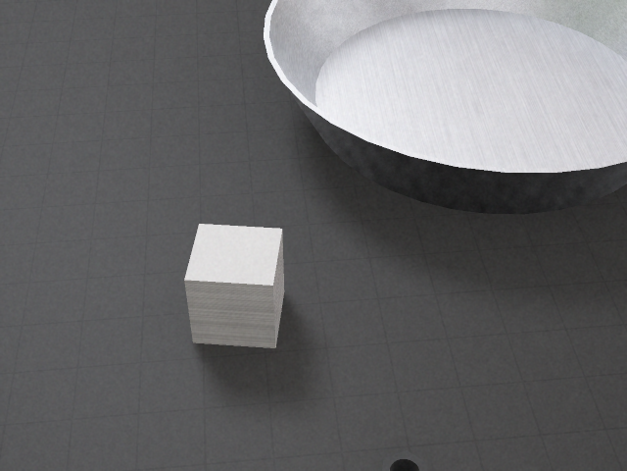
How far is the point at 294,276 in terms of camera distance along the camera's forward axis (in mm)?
414

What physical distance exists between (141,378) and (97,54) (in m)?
0.25

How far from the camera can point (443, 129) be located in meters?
0.49

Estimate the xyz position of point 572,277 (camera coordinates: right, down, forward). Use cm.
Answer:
(11.6, 1.9, 41.3)

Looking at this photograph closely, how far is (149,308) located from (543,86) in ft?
0.84

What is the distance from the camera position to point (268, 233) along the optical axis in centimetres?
37.9

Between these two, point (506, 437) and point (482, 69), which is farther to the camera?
point (482, 69)

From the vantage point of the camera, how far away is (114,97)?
51.5cm

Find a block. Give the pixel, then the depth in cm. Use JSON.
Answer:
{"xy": [235, 286], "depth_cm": 36.0}

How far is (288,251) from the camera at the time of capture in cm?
42.5

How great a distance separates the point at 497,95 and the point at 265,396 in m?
0.23

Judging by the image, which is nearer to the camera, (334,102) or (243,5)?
(334,102)

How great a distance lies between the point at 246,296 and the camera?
363 mm

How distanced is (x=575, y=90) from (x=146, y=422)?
11.91 inches

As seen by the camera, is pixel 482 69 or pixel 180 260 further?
pixel 482 69

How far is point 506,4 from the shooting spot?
1.888ft

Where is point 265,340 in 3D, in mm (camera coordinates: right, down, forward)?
(-20, 43, 380)

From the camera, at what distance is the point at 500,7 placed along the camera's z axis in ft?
1.89
